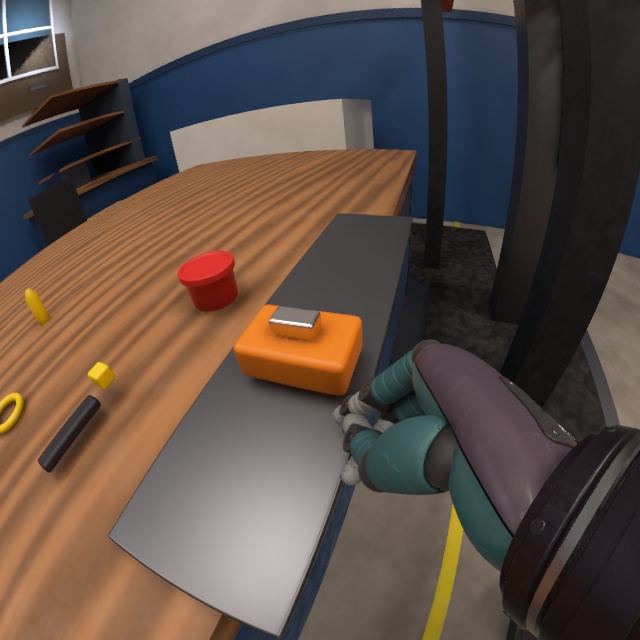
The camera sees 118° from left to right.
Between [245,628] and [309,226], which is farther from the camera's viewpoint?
[309,226]

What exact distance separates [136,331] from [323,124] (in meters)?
1.59

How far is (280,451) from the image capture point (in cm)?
20.4

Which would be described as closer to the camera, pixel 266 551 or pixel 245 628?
pixel 266 551

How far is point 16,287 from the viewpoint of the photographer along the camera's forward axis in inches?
22.95

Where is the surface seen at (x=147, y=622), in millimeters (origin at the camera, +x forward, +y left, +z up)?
(108, 110, -193)

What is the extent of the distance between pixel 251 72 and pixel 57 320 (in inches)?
116.90

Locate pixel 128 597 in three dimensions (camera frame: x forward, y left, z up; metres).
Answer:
(0.120, 0.128, -0.185)

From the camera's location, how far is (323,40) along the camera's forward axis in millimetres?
1893

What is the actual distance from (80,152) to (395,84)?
4.18m

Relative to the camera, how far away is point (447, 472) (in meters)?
0.08

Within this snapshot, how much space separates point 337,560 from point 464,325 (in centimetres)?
108.6

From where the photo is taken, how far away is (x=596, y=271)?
1.833 feet

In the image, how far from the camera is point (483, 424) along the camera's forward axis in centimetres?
7.6

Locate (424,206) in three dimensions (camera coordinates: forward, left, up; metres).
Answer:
(2.622, -0.958, 1.041)

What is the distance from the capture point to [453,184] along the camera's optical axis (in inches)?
94.22

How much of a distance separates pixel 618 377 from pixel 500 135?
203.0cm

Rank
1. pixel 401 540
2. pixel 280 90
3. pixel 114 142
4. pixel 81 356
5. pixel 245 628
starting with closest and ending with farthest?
pixel 245 628 < pixel 81 356 < pixel 401 540 < pixel 280 90 < pixel 114 142

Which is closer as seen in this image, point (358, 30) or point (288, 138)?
point (288, 138)

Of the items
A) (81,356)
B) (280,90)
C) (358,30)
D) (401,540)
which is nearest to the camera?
(81,356)

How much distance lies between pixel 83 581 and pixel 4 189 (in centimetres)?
452.8

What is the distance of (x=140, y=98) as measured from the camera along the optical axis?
2.63 m

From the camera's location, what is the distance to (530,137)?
787 millimetres
